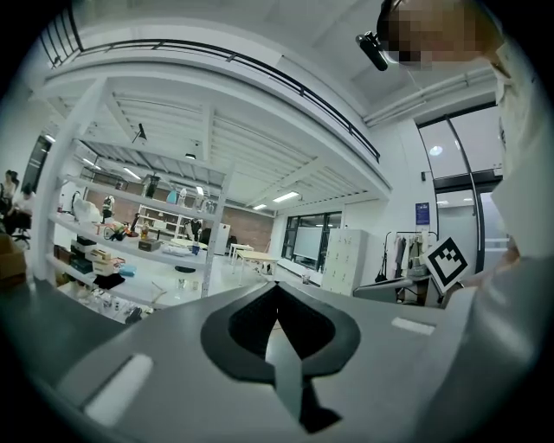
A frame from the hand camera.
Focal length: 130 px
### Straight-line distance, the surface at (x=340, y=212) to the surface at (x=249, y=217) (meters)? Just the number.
3.99

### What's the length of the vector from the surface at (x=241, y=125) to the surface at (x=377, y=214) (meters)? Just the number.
3.46

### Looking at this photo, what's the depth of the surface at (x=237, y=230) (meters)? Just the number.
5.91

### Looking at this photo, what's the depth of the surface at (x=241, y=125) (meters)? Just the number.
1.72

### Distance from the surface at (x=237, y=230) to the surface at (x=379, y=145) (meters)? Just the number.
6.22

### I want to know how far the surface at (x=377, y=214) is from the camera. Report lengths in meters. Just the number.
2.77

